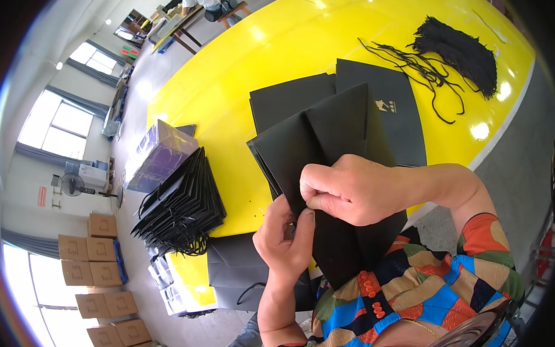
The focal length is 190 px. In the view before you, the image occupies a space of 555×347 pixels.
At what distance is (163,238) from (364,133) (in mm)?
566

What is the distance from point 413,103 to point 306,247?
1.438ft

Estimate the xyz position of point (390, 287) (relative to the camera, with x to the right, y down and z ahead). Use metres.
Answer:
(0.168, 0.168, 0.203)

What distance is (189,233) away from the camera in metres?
0.454

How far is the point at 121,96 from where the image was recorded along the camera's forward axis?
4080mm

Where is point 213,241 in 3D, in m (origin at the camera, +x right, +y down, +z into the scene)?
(-0.194, 0.204, 0.513)

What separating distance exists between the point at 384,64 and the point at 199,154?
0.604 metres

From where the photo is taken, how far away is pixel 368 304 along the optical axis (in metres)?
0.198

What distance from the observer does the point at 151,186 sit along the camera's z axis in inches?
21.86

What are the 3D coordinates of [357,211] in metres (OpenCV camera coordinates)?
(0.074, 0.034, 0.159)

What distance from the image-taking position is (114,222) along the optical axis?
2439mm

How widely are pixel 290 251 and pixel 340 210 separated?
0.072 meters

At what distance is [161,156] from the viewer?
0.488 m

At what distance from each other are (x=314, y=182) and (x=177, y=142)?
0.504 meters

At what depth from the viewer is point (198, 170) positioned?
45.4cm

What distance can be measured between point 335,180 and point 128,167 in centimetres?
67.7

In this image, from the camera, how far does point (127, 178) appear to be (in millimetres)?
487

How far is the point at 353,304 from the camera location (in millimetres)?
218
